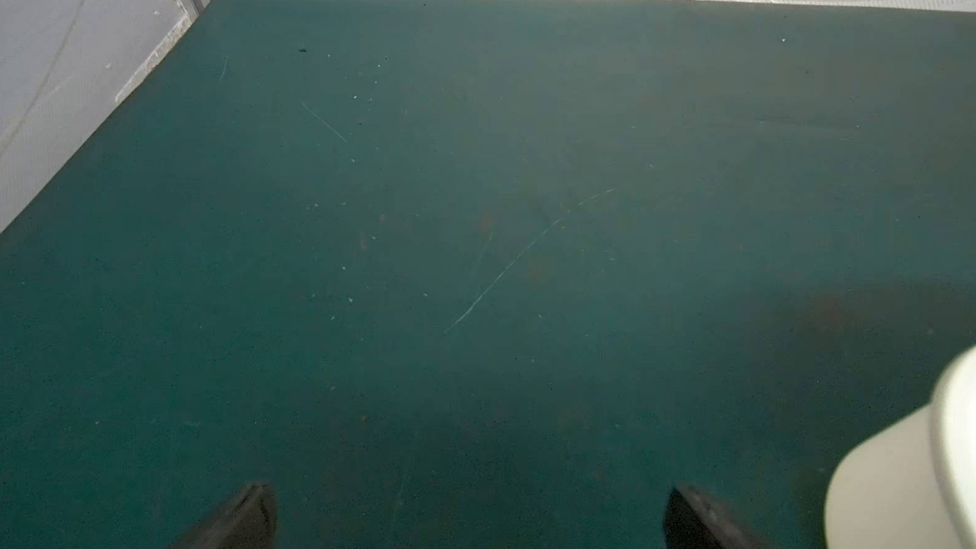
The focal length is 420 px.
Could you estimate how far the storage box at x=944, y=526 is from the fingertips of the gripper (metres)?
From the fingertips, the distance to the storage box at x=944, y=526 comes to 0.101 meters.
